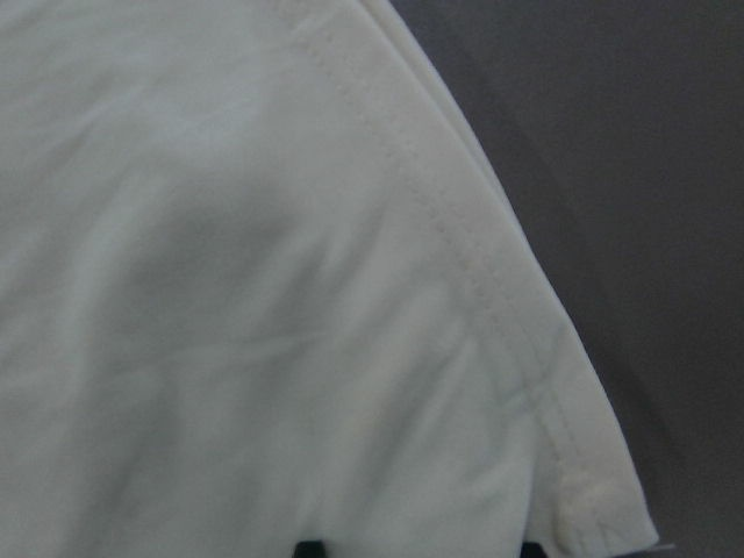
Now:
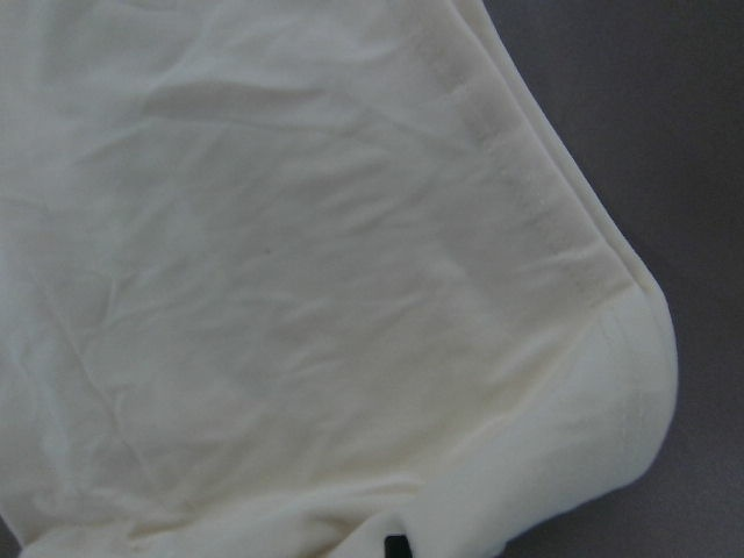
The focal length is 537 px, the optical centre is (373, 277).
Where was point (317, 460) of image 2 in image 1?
out of view
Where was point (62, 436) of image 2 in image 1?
out of view
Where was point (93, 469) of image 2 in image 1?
out of view
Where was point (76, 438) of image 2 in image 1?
out of view
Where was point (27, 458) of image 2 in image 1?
out of view
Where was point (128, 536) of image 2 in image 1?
out of view
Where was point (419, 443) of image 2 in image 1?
out of view
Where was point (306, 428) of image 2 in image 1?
out of view
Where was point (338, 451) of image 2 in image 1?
out of view
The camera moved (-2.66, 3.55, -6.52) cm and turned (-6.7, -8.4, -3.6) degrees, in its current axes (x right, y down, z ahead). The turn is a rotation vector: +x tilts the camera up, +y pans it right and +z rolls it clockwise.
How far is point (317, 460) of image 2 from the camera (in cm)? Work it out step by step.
Match in image 1: out of view, so can't triangulate
Estimated depth ~ 23.0 cm
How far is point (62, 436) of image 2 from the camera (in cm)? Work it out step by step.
Match in image 1: out of view, so can't triangulate
Estimated depth ~ 24.7 cm
